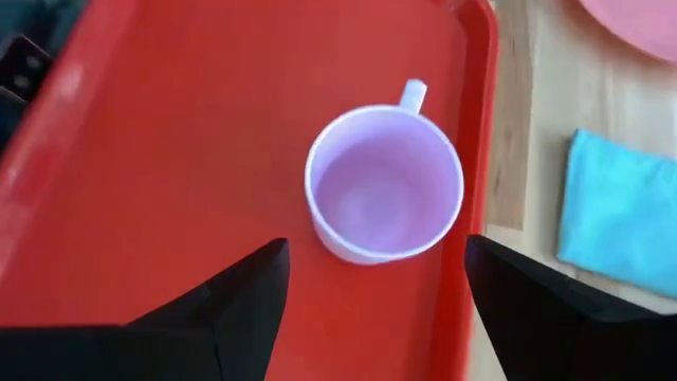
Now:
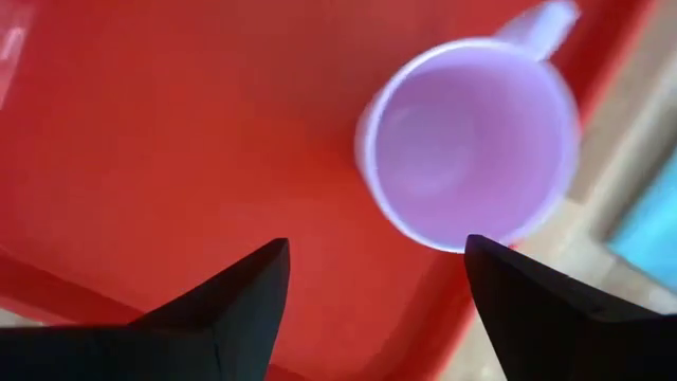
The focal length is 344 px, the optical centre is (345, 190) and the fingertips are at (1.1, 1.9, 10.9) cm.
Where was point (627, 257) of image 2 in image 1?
[578, 263]
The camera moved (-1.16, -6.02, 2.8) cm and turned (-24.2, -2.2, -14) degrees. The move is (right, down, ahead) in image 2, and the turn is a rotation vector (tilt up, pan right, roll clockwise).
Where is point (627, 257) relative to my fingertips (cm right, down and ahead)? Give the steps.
Match in image 1: (578, 263)
Lens distortion: small
Without the rotation = (578, 263) rotated by (24.2, 2.2, 14) degrees = (583, 173)
Shift in y = 173 - 257 = -84 px
Pixels from centre = 173 - 190 = -17 px
Depth = (focal length * move down - pixels from centre * move ahead) / shift = (344 * (-6.02) - (-17) * 2.8) / (-84) = (-2070.88 - (-47.6)) / (-84) = -2023.28 / (-84) = 24.1 cm
Right of the camera ≈ 20.0 cm
Down from the camera ≈ 4.7 cm
From the fingertips = (right, down, depth) - fingertips = (20.0, 4.7, 24.1) - (1.1, 1.9, 10.9) = (18.9, 2.8, 13.2) cm
Between the fingers? no
